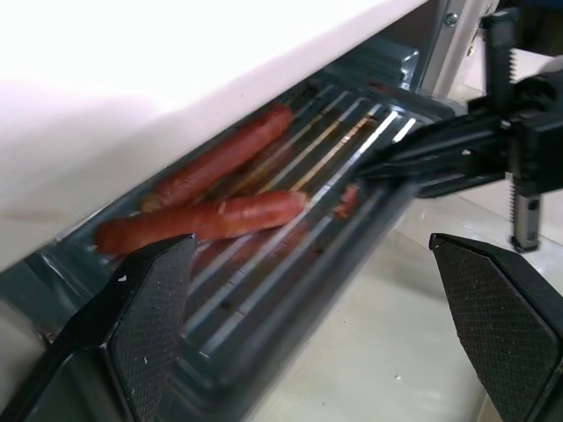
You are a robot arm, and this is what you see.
### Please tell me the depth of the sausage tray at <290, 238> as seen from the camera.
189 mm.

### Please tell me the depth of pixel <282, 131> as seen from the camera.
235 mm.

### Please tell me the depth of pixel <121, 217> as seen from the camera.
186 mm.

### Please tell me the depth of pixel <383, 181> as seen from the camera.
202 mm.

### Please tell me the depth of pixel <81, 202> as seen from the camera.
63 mm.

### Please tell me the depth of pixel <168, 354> as seen from the camera.
77 mm.

### Pixel <347, 213> to the sausage tray at <290, 238>, how far?
35 mm.

